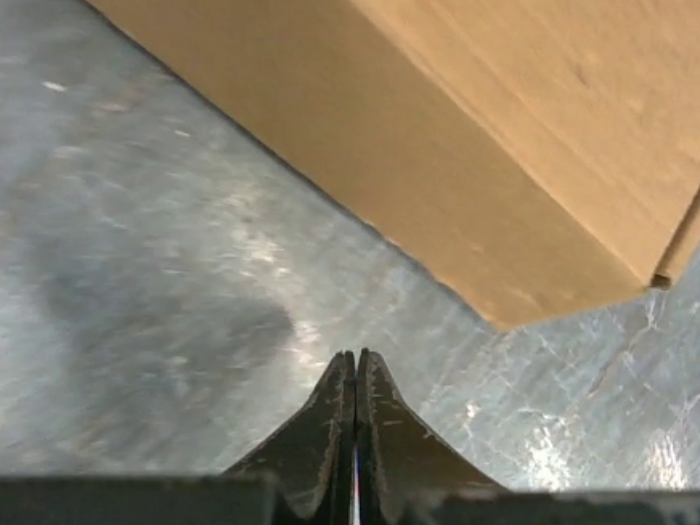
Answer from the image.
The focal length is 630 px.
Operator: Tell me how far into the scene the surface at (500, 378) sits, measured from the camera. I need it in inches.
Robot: 8.1 inches
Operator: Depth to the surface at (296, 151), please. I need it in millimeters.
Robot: 160 millimeters
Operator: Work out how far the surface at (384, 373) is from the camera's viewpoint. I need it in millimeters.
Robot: 131 millimeters
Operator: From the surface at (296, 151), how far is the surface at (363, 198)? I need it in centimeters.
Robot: 2.1 centimeters
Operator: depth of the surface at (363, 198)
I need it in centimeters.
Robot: 16.6 centimeters
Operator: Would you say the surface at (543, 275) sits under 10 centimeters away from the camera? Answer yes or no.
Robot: No
